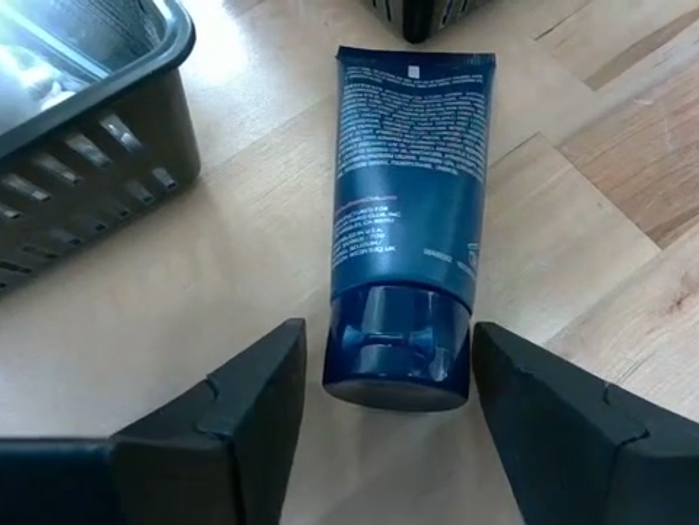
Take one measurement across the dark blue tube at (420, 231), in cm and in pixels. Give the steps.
True size ≈ 3.1 cm
Opposite edges: (334, 227), (481, 234)
Size in pixels = √((481 − 334)² + (234 − 227)²) = 147 px
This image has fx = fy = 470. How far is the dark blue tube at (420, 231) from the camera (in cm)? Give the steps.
Distance from the camera = focal length × true size / size in pixels = 470 × 3.1 / 147 = 9.9 cm
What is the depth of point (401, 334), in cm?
8.8
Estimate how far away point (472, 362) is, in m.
0.101
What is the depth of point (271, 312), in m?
0.119
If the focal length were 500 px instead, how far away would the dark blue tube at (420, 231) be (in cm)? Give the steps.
Distance from the camera = focal length × true size / size in pixels = 500 × 3.1 / 147 = 10.5 cm
